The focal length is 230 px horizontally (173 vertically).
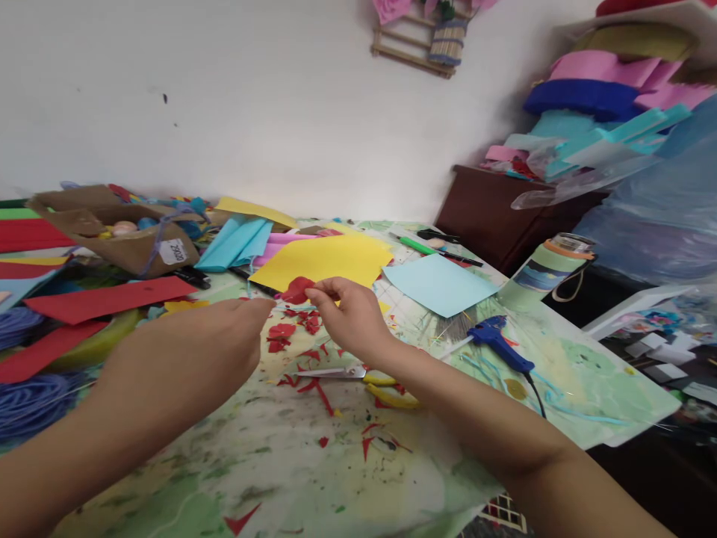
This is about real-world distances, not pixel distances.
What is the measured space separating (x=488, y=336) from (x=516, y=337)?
0.275ft

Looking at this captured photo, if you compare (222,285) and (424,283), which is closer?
(222,285)

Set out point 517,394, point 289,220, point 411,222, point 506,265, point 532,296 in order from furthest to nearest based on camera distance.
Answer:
1. point 411,222
2. point 289,220
3. point 506,265
4. point 532,296
5. point 517,394

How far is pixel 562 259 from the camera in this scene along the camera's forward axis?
1.265 feet

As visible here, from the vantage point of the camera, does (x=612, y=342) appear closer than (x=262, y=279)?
No

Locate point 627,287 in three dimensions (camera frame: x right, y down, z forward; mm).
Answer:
(604, 56, 479)

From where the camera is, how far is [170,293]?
1.313 ft

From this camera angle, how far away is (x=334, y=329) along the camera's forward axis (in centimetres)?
23.2

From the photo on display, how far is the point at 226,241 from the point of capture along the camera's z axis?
57.1cm

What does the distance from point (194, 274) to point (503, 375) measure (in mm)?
596

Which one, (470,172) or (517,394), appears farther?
(470,172)

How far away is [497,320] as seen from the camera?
1.353ft

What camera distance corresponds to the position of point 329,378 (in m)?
0.32

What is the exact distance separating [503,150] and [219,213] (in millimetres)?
849

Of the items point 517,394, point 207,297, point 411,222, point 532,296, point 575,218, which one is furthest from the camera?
point 411,222

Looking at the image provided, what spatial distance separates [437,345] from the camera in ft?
1.24

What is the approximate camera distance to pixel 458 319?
1.415 feet

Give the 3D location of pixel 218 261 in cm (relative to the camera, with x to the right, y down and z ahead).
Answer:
(-28.9, -2.2, 51.4)

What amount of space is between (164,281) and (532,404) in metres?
0.63

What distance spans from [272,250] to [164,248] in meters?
0.18

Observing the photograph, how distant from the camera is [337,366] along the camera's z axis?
0.33 metres

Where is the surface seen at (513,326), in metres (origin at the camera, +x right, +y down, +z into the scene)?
(0.306, 0.149, 0.436)

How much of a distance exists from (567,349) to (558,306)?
9.21 inches
